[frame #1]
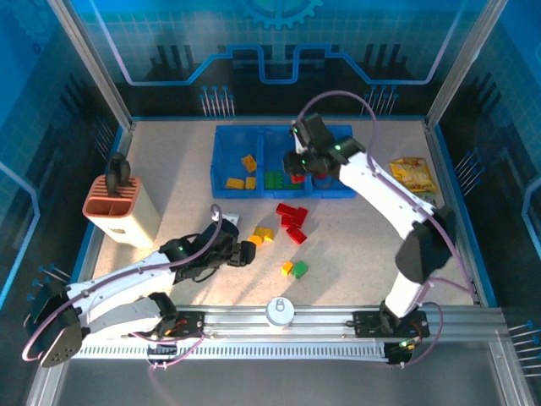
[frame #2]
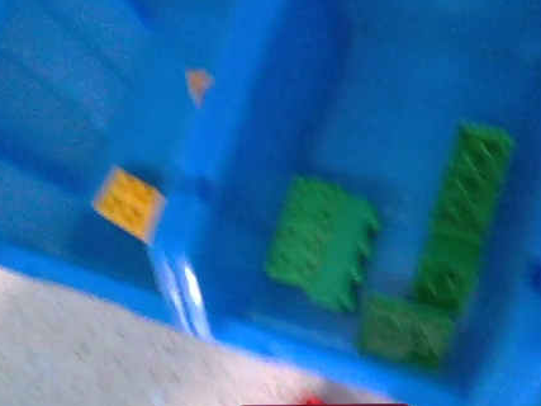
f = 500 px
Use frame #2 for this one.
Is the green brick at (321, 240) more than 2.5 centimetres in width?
Yes.
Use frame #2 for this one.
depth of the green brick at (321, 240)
29.0 centimetres.
